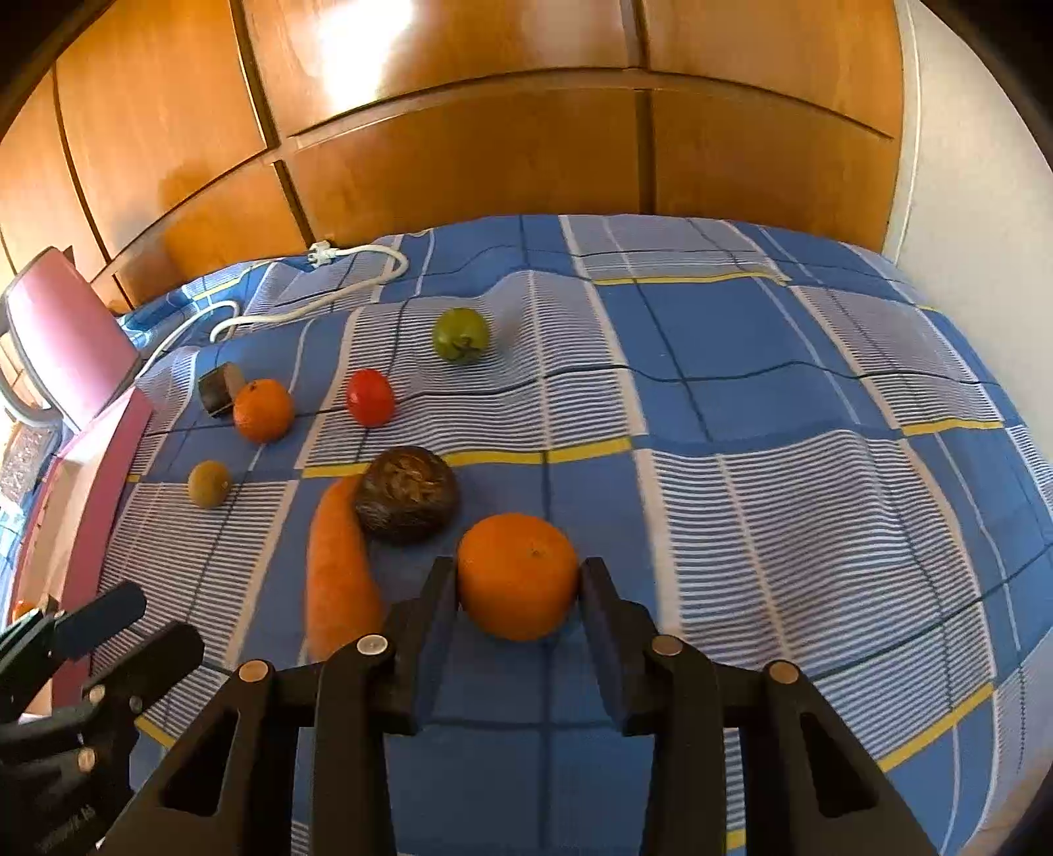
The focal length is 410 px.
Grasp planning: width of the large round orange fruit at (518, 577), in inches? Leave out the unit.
1.3

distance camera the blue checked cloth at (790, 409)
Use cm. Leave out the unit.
16.8

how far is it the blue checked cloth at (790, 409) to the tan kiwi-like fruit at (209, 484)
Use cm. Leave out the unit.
30.3

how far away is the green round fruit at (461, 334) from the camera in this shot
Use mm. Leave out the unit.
206

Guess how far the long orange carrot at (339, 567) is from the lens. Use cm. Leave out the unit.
12.7

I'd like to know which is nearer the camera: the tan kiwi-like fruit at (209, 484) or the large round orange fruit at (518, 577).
large round orange fruit

